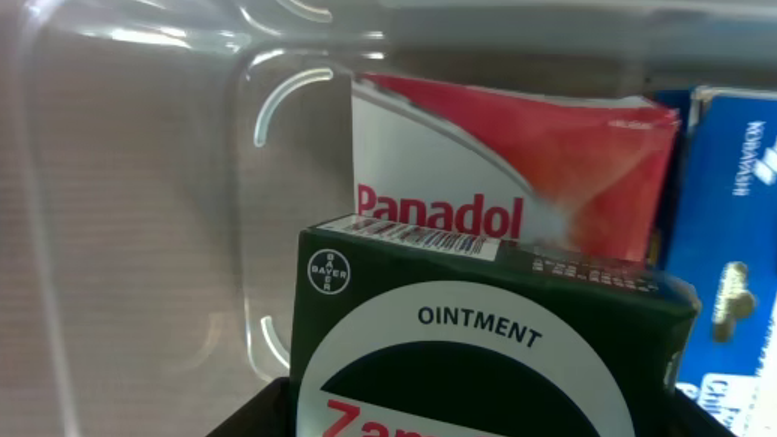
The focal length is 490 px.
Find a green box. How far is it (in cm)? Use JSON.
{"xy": [486, 349], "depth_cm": 7.3}
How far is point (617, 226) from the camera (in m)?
0.105
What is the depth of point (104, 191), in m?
0.148
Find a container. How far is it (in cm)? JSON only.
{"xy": [164, 65], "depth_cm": 13.8}
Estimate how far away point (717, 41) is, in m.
0.132
